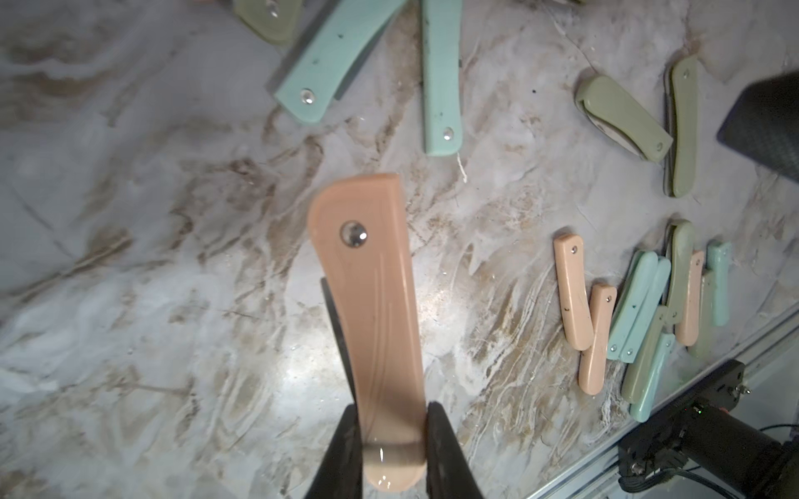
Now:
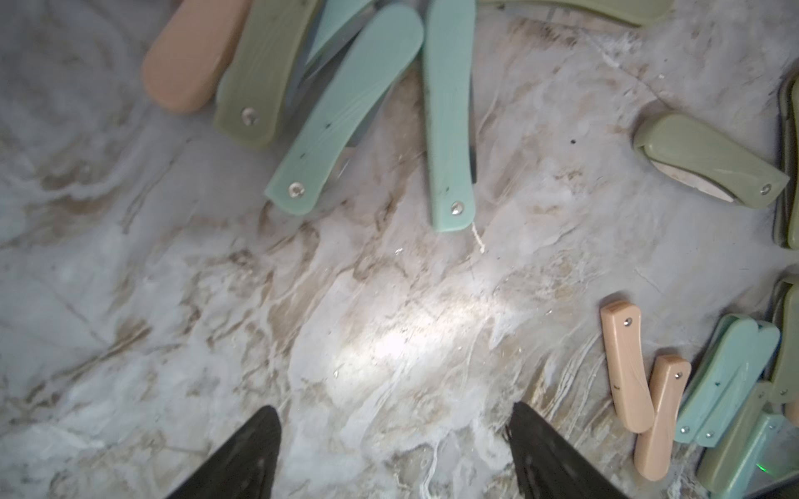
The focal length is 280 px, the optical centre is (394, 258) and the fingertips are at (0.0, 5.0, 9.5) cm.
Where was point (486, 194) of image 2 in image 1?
[469, 129]
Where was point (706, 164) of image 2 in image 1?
[623, 121]
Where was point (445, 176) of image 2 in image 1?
[439, 101]
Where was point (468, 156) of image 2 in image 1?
[458, 87]
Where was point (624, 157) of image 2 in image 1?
[568, 110]
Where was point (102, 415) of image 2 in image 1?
[59, 348]
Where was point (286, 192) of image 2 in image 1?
[297, 97]
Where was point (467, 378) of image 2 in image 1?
[450, 303]
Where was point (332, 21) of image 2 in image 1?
out of view
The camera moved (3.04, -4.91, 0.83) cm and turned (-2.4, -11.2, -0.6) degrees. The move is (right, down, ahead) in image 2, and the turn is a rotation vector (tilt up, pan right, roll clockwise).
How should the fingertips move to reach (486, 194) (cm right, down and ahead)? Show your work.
Match in image 1: (469, 129)
Lens distortion: small
Corrected for the turn = (469, 129) rotated by (2.4, 11.2, 0.6) degrees = (536, 105)
Shift in y = 105 - 194 = -89 px
Pixels from centre = 105 - 258 = -153 px
Depth = (focal length * move down - pixels from centre * move ahead) / shift = (280 * (-4.91) - (-153) * 0.83) / (-89) = (-1374.8 - (-126.99)) / (-89) = -1247.81 / (-89) = 14.0 cm
Right of the camera ≈ 4.6 cm
Down from the camera ≈ -3.0 cm
Offset = (right, down, depth) - fingertips = (4.6, -3.0, 14.0) - (0.0, 5.0, 9.5) = (4.6, -8.0, 4.5) cm
Between the fingers? no
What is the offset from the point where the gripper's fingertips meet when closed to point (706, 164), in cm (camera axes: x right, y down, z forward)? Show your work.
Match in image 1: (623, 121)
Lens distortion: small
Corrected for the turn = (623, 121) rotated by (2.4, 11.2, 0.6) degrees = (744, 77)
Shift in y = 77 - 164 = -87 px
Pixels from centre = 77 - 258 = -181 px
Depth = (focal length * move down - pixels from centre * move ahead) / shift = (280 * (-4.91) - (-181) * 0.83) / (-87) = (-1374.8 - (-150.23)) / (-87) = -1224.57 / (-87) = 14.1 cm
Right of the camera ≈ 15.7 cm
Down from the camera ≈ -4.5 cm
Offset = (right, down, depth) - fingertips = (15.7, -4.5, 14.1) - (0.0, 5.0, 9.5) = (15.7, -9.5, 4.6) cm
Between the fingers? no
